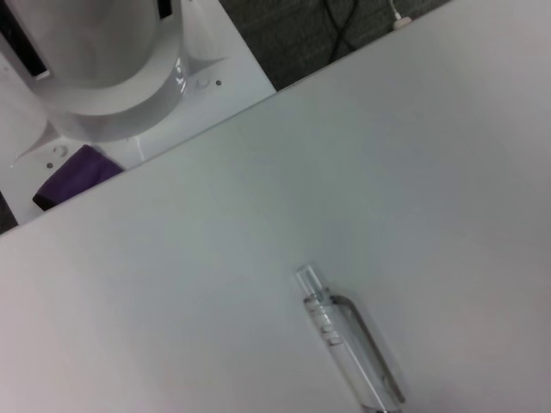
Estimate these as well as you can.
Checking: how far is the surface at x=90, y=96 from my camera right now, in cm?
64.7
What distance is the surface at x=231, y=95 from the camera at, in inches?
30.3
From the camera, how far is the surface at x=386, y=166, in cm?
21.6
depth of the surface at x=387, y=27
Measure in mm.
1107
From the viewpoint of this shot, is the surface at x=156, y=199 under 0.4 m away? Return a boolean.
true
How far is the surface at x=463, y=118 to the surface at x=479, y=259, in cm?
6.1
